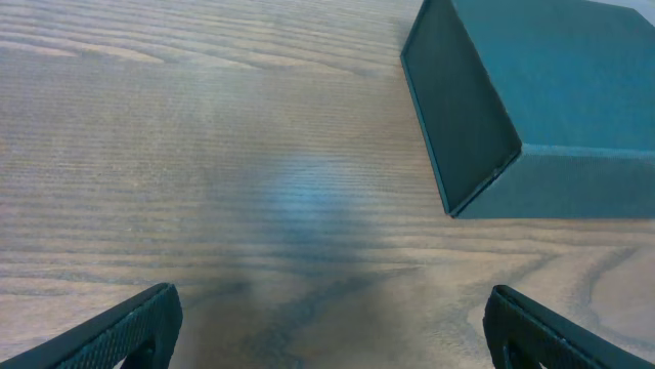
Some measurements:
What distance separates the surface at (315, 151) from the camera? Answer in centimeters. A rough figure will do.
Looks like 25 centimeters.
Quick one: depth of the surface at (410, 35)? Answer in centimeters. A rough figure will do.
It's about 31 centimeters away.
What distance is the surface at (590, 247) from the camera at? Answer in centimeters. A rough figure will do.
Somewhere near 25 centimeters.
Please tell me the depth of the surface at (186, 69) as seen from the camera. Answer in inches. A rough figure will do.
10 inches.
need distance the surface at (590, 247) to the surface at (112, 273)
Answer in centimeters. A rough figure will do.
Roughly 32 centimeters in a straight line.
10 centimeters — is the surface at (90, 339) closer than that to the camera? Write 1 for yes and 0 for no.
1
